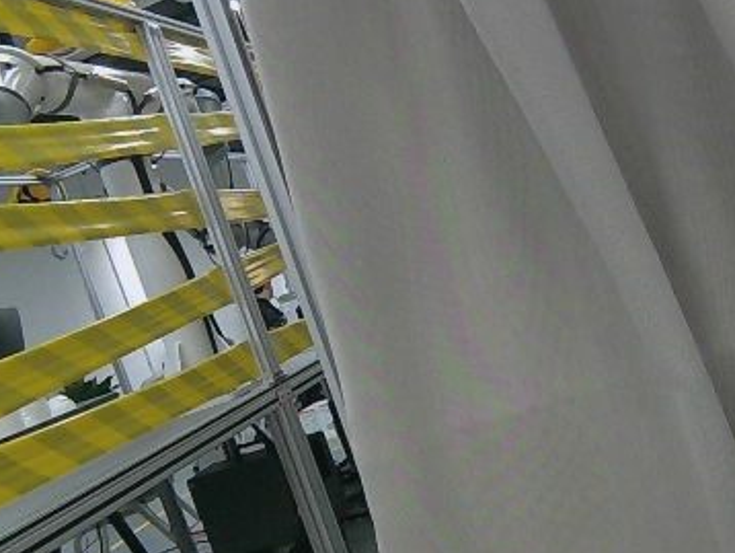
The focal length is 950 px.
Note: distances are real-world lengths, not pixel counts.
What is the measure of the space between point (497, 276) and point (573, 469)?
0.663ft

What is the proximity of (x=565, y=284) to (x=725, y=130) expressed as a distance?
0.655 ft

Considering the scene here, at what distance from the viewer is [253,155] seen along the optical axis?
986 millimetres

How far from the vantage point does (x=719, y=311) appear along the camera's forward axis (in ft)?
2.792

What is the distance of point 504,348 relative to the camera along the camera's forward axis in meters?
0.927

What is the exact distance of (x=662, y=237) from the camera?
86.4cm

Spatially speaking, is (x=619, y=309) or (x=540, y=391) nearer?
(x=619, y=309)

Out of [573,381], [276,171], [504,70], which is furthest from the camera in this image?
[276,171]

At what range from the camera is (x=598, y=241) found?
803mm

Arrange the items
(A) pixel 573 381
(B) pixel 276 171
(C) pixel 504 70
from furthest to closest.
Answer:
(B) pixel 276 171, (A) pixel 573 381, (C) pixel 504 70

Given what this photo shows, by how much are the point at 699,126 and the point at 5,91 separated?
1.489 metres

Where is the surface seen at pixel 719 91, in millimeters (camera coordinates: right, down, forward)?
(307, -161, 820)

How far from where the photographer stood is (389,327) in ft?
3.112

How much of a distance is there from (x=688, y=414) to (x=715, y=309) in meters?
0.111

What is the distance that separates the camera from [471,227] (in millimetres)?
935

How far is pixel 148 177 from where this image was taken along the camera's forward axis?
2322 millimetres

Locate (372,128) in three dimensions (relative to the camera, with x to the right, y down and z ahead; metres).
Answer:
(0.006, -0.148, 0.965)

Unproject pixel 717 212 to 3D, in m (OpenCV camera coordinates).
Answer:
(0.315, -0.057, 0.842)

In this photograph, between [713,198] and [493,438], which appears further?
[493,438]

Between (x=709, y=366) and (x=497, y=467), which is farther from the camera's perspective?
(x=497, y=467)

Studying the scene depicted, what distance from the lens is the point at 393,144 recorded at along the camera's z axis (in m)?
0.963

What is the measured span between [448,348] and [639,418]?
19.8 cm

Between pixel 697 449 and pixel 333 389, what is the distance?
0.367m
